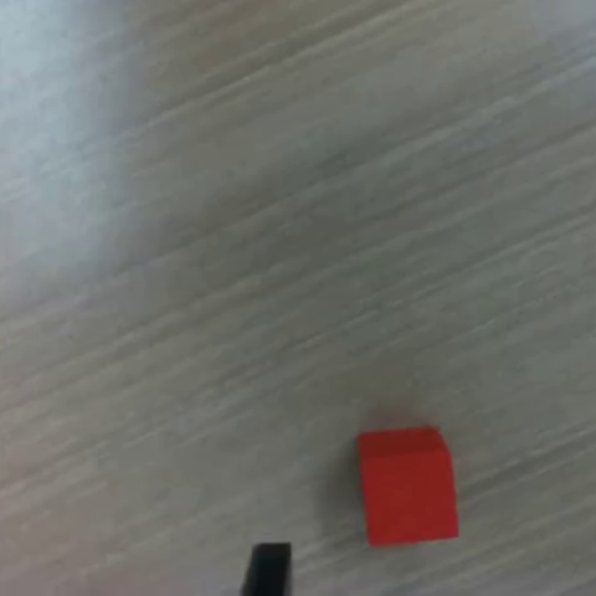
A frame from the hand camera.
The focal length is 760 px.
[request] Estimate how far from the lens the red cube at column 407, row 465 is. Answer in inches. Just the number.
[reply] 8.3
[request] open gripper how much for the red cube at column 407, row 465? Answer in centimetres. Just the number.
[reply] 2.5
